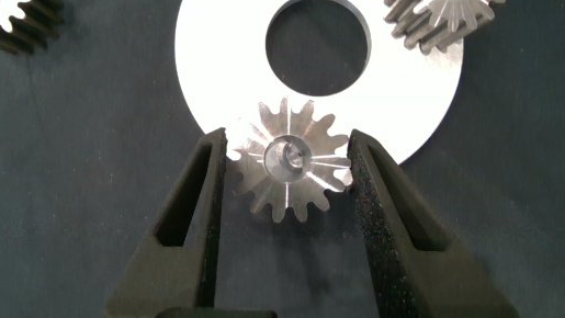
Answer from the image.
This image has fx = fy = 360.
Looking at the spot at 66,77 and the small silvery toothed gear near 289,169, the camera sits closer to the small silvery toothed gear near 289,169.
The spot at 445,53 has a depth from the camera of 17.1 cm.
Between the spot at 223,147 and the spot at 217,316, the greater distance from the camera belongs to the spot at 223,147.
The spot at 72,177 has a depth from the camera of 17.1 cm.
